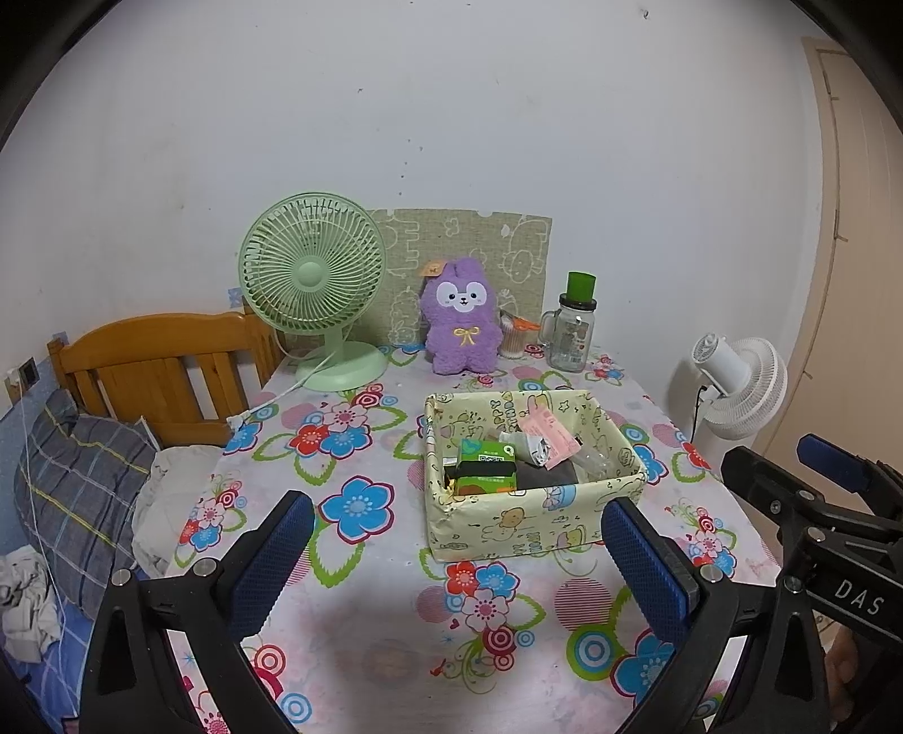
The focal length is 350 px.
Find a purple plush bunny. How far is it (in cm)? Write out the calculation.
Position in the image: (463, 319)
Edge pixels: (426, 322), (498, 312)
Size in the image = sqrt((498 - 426)**2 + (322 - 312)**2) = 73 px
Actual size ~ 13.4 cm
Distance = focal length * actual size / size in the image = 350 * 13.4 / 73 = 64.2 cm
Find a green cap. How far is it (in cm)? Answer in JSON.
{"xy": [581, 286], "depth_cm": 57.5}
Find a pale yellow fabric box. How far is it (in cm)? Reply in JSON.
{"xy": [531, 509], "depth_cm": 25.9}
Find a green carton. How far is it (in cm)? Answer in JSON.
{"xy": [487, 466], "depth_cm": 31.0}
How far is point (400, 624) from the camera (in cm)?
24.9
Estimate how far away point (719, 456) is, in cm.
111.2
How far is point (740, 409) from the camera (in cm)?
63.2
